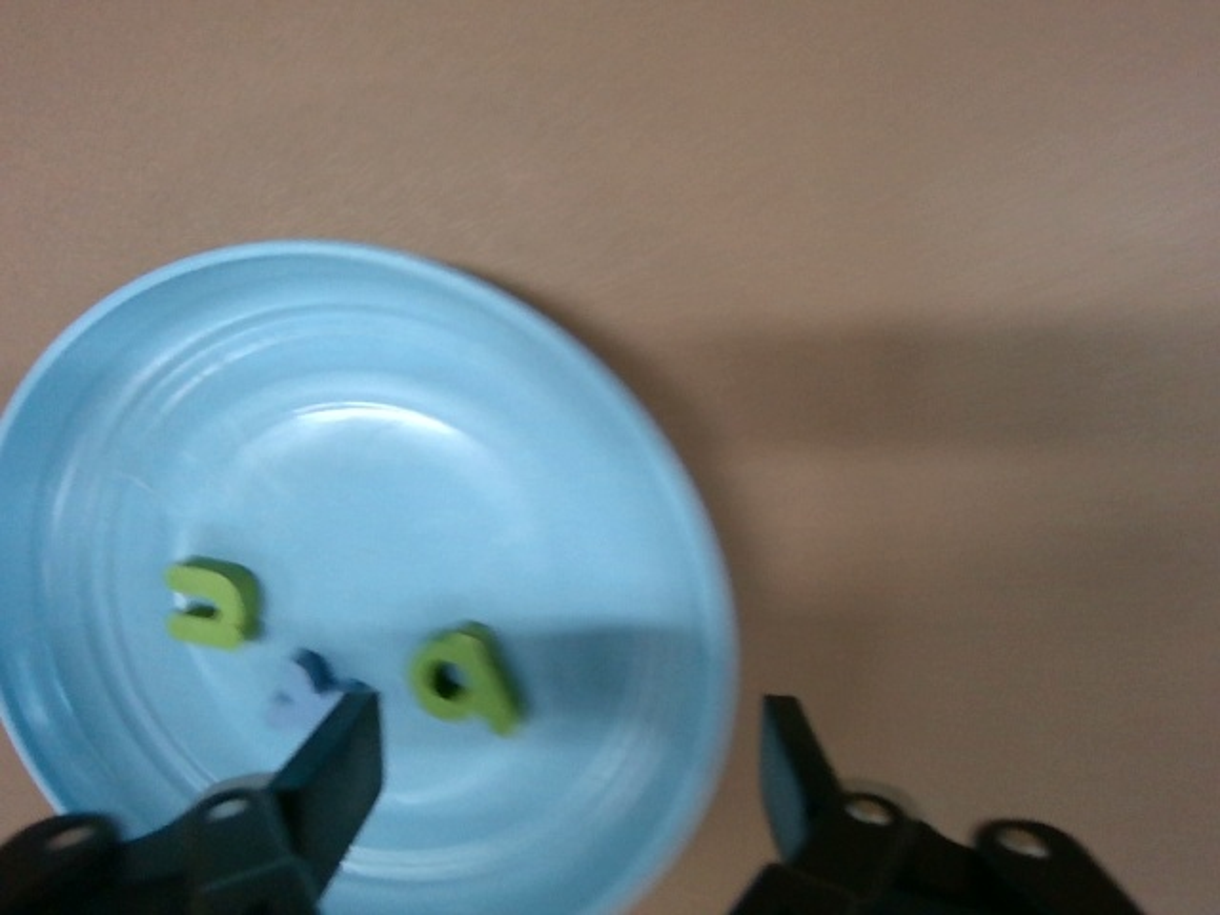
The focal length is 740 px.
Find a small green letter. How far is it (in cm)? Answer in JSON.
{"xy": [460, 677], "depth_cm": 20.3}
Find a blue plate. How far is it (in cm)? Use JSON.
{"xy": [345, 420], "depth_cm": 19.5}
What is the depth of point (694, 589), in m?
0.176
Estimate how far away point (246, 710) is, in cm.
21.6
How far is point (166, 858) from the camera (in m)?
0.103
